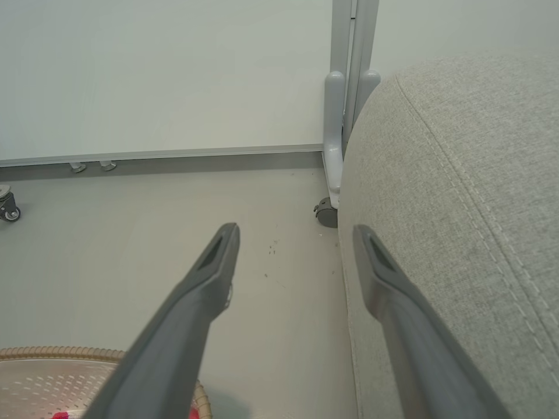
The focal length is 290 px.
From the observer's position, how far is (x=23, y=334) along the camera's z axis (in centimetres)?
46.0

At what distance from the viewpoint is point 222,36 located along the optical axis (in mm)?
514

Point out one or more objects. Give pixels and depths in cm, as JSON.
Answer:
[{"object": "castor", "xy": [328, 215], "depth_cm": 55.7}, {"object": "pale wall", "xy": [145, 70], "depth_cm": 55.7}]

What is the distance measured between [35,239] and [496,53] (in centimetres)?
84.0

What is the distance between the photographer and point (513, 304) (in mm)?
114

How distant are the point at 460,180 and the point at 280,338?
352mm

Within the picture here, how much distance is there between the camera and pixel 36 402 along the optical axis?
322 millimetres

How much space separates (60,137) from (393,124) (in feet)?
2.449

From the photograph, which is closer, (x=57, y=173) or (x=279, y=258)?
(x=279, y=258)

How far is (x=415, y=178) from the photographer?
19.3cm

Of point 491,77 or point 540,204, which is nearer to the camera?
point 540,204

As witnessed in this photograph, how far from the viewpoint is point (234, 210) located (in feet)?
2.056

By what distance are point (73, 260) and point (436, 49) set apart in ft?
2.645

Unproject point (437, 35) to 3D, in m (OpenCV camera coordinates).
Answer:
(0.285, -0.315, 0.500)

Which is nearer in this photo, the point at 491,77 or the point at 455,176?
the point at 455,176

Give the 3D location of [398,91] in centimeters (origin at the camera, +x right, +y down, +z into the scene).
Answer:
(11.4, -11.3, 27.0)

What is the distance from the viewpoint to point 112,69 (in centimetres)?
55.5

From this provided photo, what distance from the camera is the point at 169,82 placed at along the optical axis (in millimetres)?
574
